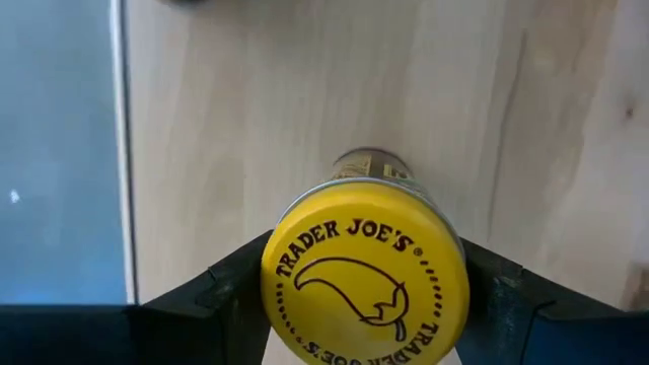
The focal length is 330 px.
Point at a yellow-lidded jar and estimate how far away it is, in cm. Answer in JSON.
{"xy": [366, 283], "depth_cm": 7.2}
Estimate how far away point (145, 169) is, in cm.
18.9
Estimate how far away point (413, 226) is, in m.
0.07
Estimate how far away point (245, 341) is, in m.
0.06
